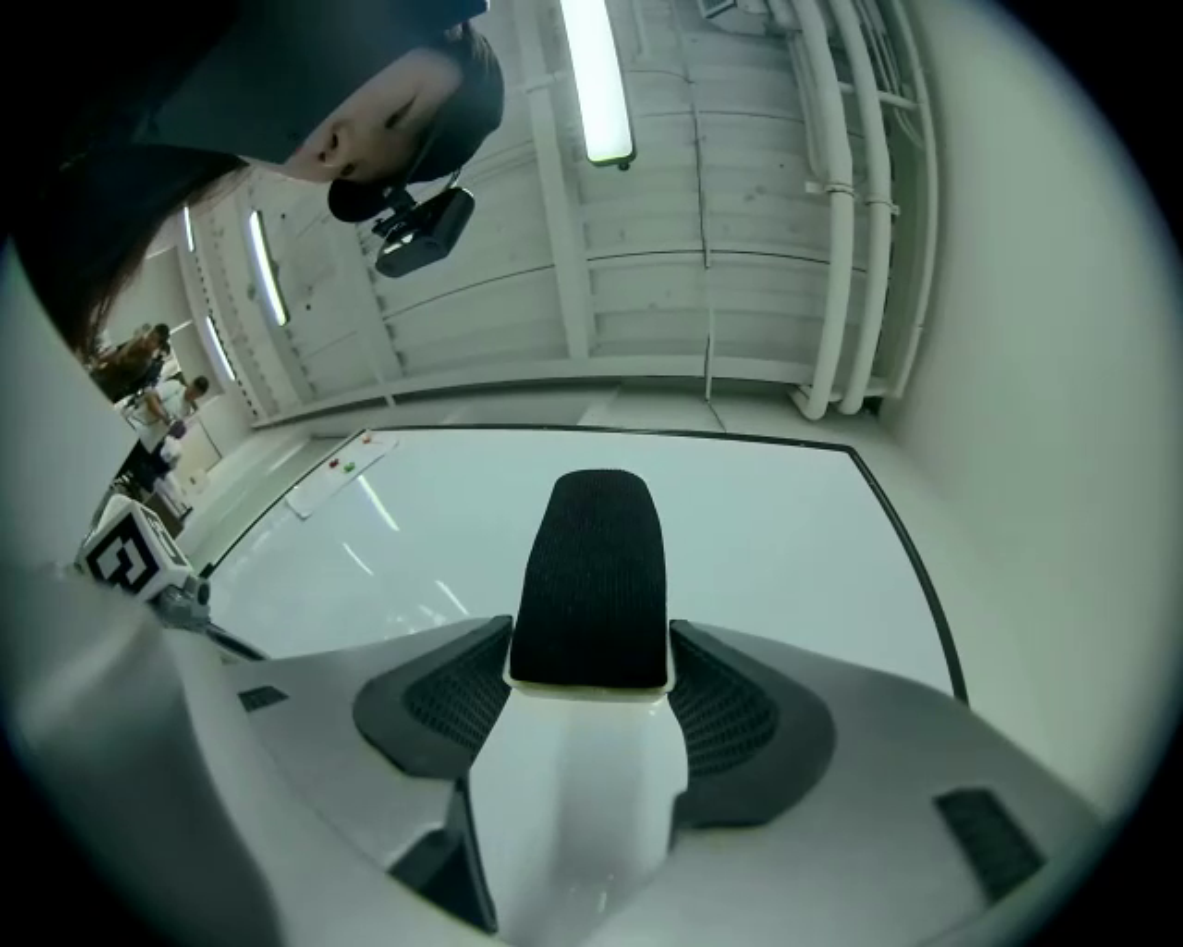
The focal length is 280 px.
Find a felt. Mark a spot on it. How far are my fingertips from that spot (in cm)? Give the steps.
Where the fingertips would meet: at (574, 612), depth ≈ 10.7 cm
Felt: at (594, 566), depth ≈ 10.6 cm
Forward = object depth - fingertip depth = 10.6 - 10.7 = -0.1 cm
Right of the fingertips ≈ 0.8 cm
Down from the fingertips ≈ -2.0 cm
Total distance = √(forward² + right² + down²) = √((-0.1)² + 0.8² + (-2.0)²) = 2.2 cm
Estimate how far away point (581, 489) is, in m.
0.134
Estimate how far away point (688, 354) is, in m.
1.414
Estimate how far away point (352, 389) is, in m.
2.283
